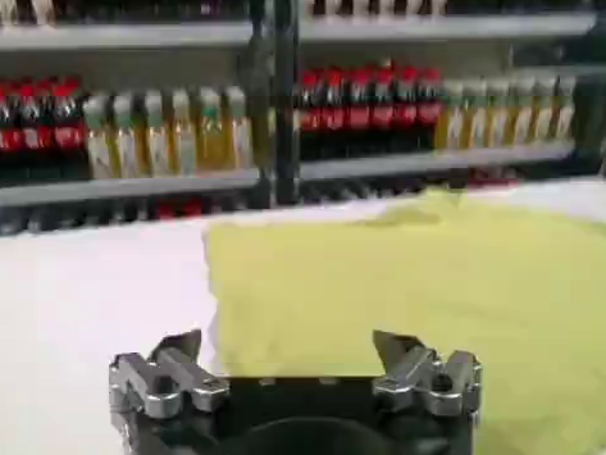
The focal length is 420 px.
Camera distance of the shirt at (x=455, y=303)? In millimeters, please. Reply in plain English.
The estimated depth of the shirt at (x=455, y=303) from the camera is 424 mm.
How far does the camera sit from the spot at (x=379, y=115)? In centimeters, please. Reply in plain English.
The z-distance from the camera to the spot at (x=379, y=115) is 121.2 cm.
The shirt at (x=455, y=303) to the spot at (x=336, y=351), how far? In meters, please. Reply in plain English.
Taking depth into account, the shirt at (x=455, y=303) and the spot at (x=336, y=351) are 0.144 m apart.
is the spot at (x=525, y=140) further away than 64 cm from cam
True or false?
true
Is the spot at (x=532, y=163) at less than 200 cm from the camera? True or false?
true
